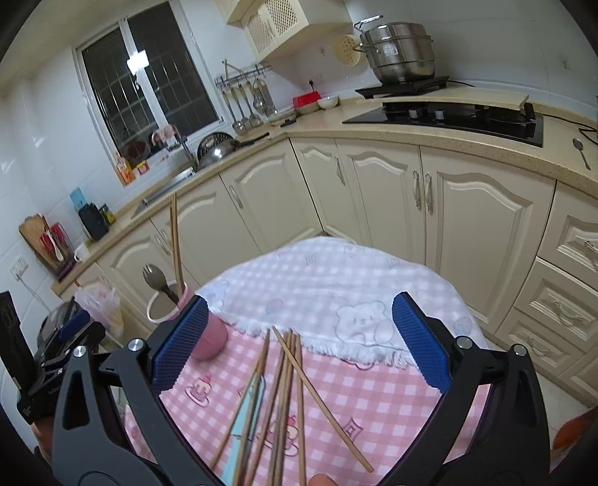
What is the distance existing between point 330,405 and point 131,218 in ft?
4.177

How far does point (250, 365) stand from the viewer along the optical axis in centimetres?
27.6

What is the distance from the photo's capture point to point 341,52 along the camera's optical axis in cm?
110.8

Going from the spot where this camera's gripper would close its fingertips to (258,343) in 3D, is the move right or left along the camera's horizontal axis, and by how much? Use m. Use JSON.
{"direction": "left", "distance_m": 0.063}

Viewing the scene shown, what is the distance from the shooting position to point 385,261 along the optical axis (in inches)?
13.47

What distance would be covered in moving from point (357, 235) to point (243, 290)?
35.84 inches

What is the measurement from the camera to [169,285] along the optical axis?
31.0 centimetres

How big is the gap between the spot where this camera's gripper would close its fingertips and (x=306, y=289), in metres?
0.235

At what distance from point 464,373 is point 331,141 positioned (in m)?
0.969

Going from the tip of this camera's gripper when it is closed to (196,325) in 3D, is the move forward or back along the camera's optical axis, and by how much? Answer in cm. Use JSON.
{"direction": "back", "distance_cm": 3.6}

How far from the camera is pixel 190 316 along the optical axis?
3.55 inches

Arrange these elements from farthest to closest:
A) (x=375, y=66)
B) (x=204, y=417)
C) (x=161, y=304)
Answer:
1. (x=375, y=66)
2. (x=161, y=304)
3. (x=204, y=417)

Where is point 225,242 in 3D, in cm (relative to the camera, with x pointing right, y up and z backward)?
(-42.3, -7.0, -124.5)

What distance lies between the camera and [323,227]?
1.560 meters

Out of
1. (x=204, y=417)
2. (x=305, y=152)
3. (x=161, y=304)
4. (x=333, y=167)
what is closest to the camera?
(x=204, y=417)

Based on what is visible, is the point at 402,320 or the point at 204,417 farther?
the point at 204,417

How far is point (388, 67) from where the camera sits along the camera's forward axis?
2.149 feet

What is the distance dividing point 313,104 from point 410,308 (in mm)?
1705

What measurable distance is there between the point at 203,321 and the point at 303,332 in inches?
8.68

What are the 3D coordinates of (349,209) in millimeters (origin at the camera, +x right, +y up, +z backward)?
(238, 103, -1127)

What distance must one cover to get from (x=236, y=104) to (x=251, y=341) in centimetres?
167.4

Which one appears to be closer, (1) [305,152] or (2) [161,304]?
(2) [161,304]

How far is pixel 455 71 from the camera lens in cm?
68.0

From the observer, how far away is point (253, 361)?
28.0 cm

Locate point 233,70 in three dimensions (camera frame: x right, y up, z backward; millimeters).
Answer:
(-507, 1198, -1369)

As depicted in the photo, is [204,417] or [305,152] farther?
[305,152]

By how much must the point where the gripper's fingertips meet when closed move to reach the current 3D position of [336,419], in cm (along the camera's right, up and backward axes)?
(3.7, -16.7, -5.5)
